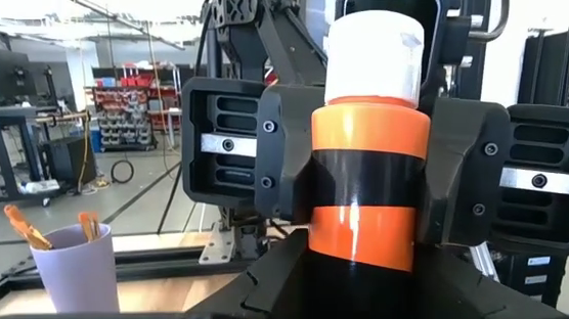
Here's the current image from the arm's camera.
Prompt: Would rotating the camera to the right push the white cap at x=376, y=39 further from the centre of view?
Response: no

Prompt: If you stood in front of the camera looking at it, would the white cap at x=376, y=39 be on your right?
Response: no

